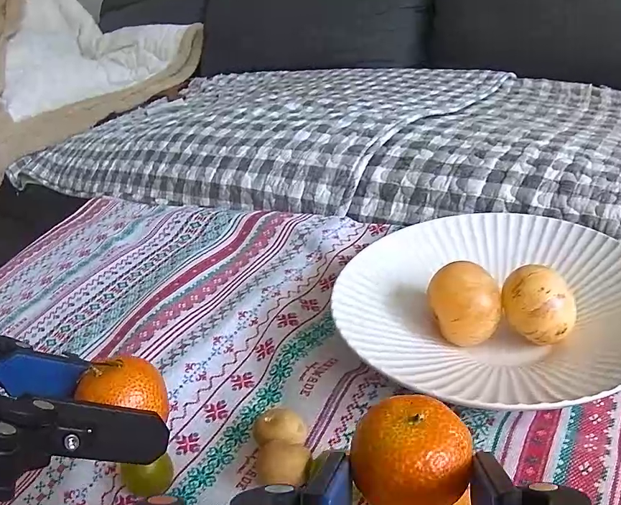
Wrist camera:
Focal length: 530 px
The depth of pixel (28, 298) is 19.4 in.
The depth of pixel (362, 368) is 12.6 in.
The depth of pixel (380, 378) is 11.9 in.
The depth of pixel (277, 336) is 13.9 in.
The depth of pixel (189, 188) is 23.6 in.
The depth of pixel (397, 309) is 13.1 in.
